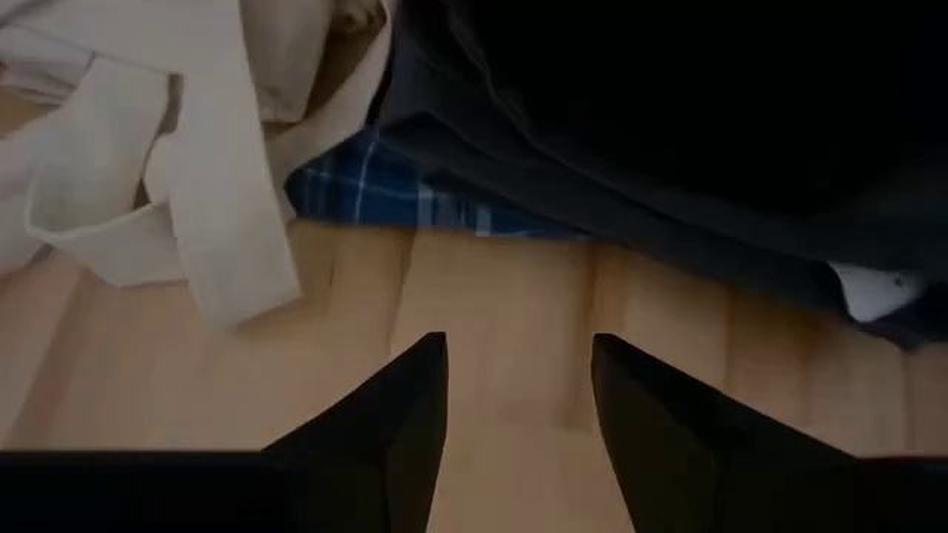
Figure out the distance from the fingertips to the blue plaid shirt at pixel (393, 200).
roughly 107 millimeters

